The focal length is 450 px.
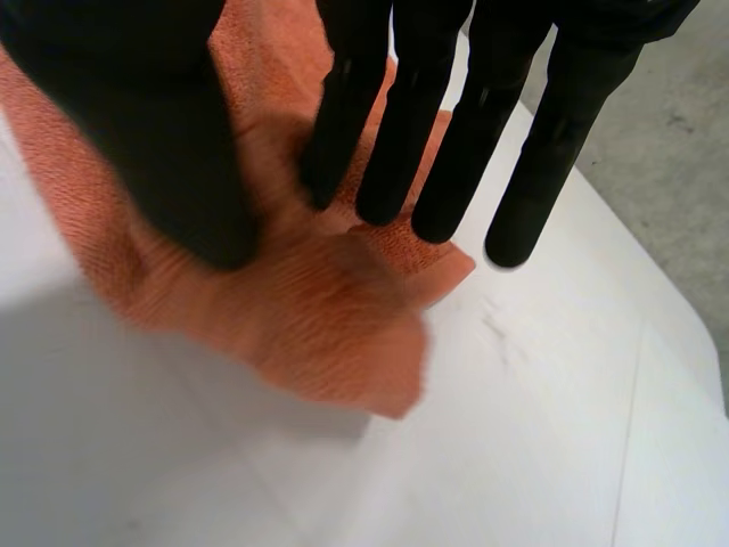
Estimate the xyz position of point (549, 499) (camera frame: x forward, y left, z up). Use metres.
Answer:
(0.208, -0.089, -0.108)

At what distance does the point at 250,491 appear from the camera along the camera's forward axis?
132mm

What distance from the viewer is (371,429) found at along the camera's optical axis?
0.17 metres

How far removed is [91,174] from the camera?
0.475 feet

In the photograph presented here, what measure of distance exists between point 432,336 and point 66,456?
15.3 centimetres

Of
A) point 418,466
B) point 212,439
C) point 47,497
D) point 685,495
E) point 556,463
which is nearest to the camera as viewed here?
point 47,497

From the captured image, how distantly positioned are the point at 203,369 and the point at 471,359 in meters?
0.14

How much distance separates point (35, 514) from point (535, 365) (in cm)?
23.6

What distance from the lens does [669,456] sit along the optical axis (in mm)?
298

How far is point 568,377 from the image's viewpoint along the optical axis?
0.898 feet

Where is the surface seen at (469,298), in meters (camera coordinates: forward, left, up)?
(0.255, -0.062, -0.016)

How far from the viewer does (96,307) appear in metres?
0.13

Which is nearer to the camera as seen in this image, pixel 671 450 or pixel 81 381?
pixel 81 381

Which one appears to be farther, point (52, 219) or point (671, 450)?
point (671, 450)

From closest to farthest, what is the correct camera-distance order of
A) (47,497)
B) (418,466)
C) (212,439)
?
1. (47,497)
2. (212,439)
3. (418,466)

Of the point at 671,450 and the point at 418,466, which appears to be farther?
the point at 671,450

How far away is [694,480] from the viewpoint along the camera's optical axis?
11.89 inches

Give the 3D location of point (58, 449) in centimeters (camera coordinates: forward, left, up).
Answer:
(11.2, 7.6, -4.5)

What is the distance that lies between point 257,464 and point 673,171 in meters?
0.56

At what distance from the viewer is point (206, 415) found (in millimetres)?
136

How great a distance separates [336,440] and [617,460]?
7.63 inches

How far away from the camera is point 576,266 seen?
1.235ft

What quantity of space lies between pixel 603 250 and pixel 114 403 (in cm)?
44.8
